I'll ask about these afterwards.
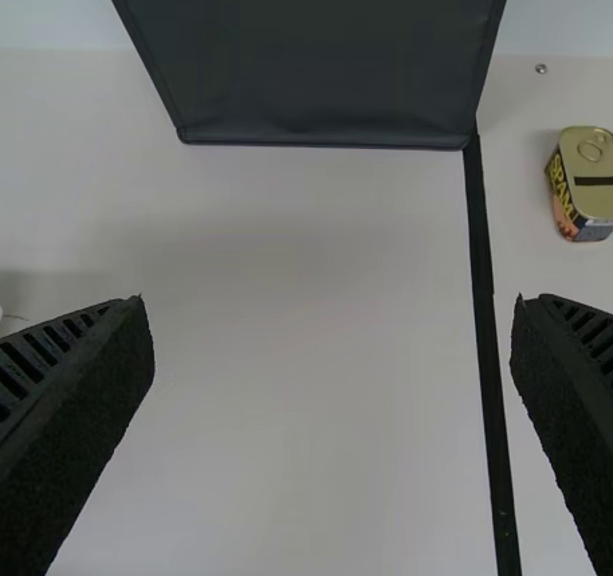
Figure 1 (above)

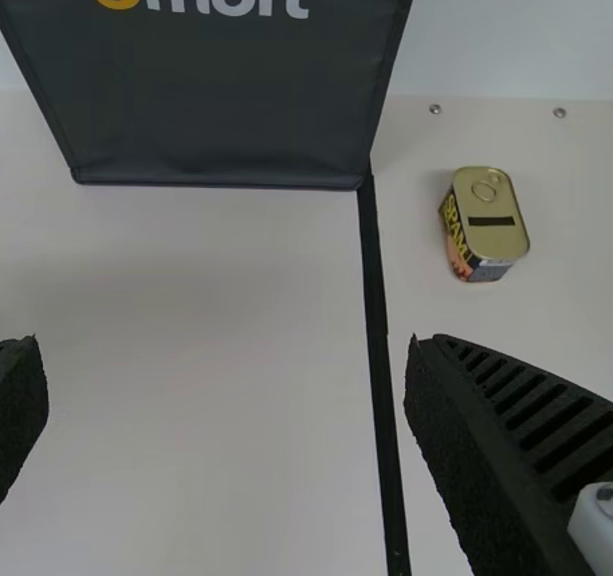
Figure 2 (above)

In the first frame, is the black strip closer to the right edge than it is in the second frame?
yes
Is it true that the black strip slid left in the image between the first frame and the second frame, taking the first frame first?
yes
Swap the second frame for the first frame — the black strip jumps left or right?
right
